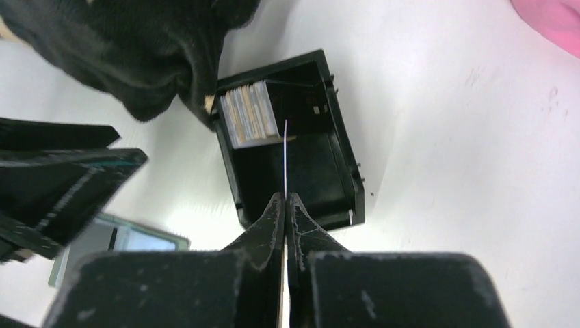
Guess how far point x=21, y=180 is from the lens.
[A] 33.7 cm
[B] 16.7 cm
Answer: B
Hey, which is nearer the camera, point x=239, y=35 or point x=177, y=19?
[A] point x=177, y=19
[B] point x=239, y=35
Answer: A
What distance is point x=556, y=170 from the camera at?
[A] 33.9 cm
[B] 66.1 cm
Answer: A
